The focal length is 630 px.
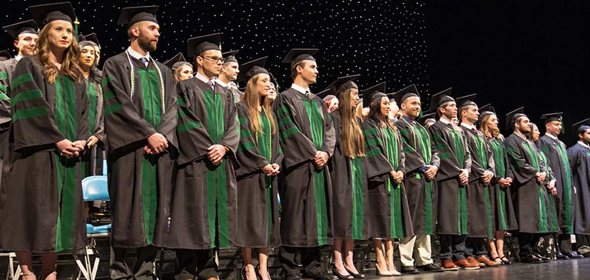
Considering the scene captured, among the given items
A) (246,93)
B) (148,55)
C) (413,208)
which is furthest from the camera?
(413,208)

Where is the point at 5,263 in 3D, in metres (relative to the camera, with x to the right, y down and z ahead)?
(-1.91, 0.81, 4.11)

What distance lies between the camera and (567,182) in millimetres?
8577

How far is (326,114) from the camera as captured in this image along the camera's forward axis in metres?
5.65

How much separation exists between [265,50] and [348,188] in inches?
181

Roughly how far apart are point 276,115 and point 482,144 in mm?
2930

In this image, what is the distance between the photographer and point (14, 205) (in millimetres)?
3669

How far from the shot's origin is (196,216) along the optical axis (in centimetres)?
445

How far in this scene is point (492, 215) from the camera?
723 centimetres

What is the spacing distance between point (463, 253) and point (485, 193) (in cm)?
78

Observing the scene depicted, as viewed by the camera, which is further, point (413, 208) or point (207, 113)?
point (413, 208)

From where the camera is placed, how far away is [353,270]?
5.67 metres

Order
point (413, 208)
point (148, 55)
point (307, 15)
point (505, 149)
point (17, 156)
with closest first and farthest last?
point (17, 156) < point (148, 55) < point (413, 208) < point (505, 149) < point (307, 15)

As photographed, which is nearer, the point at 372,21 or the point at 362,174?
the point at 362,174

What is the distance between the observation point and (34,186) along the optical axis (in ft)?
12.1

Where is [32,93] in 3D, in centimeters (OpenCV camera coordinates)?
(-159, -28, 378)

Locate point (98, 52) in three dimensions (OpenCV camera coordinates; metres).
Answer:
(-1.82, -0.81, 5.80)

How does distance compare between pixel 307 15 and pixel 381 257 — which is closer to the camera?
pixel 381 257

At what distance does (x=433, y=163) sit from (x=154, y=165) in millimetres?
3380

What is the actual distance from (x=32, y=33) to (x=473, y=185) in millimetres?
4777

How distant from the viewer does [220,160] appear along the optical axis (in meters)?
4.64

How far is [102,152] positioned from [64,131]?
8.82ft

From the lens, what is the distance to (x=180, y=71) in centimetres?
606
